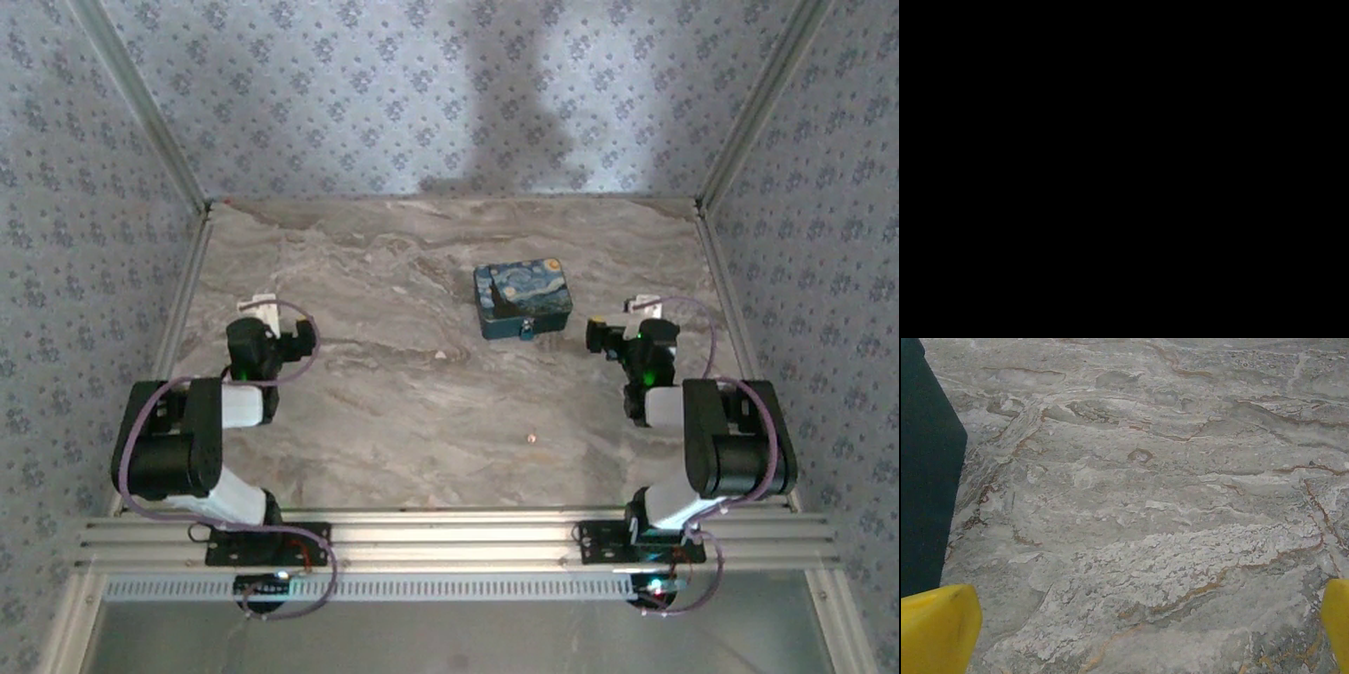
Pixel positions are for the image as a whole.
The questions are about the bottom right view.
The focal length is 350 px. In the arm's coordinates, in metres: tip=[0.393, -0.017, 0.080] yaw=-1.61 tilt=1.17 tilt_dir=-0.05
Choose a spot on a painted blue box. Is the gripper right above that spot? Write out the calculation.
Painted blue box: pixel (902, 477)
Where the gripper would land: (1152, 659)
Gap right in the image ≈ -0.101 m
Gap up in the image ≈ 0.058 m
Image right, in the arm's axes = (cos(yaw), sin(yaw)) = (cos(-1.61), sin(-1.61)) = (-0.039, -0.999)
Image up, in the arm's axes = (-sin(yaw), cos(yaw)) = (0.999, -0.039)
Move = gap right × image right + gap up × image up = -0.101 × (-0.039, -0.999) + 0.058 × (0.999, -0.039) = (0.062, 0.099) m
Target = tip + move = (0.393, -0.017) + (0.062, 0.099) = (0.455, 0.082) m
Distance to move = √(0.062² + 0.099²) = 0.117 m
Lined up (within 0.02 m)? 0.117 ≥ 0.02, so no
